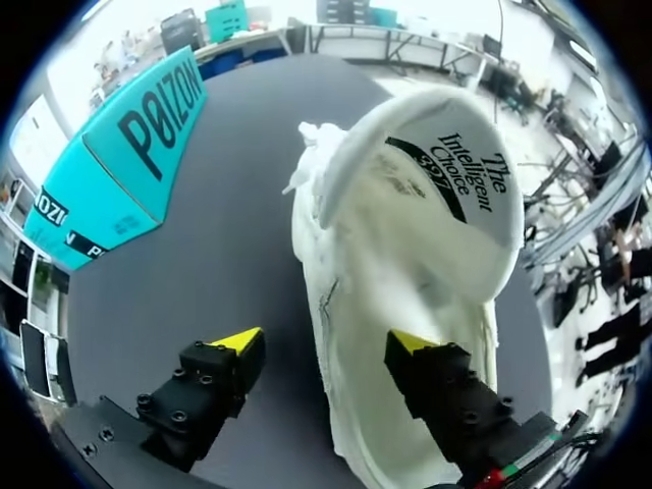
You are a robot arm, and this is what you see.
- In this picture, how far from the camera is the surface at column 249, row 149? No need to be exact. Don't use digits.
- two hundred fifty-three millimetres
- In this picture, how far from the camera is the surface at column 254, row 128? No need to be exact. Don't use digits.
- two hundred seventy-five millimetres
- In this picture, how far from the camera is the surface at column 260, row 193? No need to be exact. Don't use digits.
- two hundred eighteen millimetres
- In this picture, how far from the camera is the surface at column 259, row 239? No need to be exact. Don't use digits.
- one hundred ninety-four millimetres
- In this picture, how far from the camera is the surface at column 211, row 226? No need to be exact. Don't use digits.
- two hundred two millimetres
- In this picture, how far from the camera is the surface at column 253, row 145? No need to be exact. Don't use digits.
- two hundred fifty-six millimetres
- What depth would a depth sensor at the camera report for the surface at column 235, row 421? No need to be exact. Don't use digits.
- one hundred twenty-five millimetres
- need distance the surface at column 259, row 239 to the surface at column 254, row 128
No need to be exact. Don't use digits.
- one hundred ninety-seven millimetres
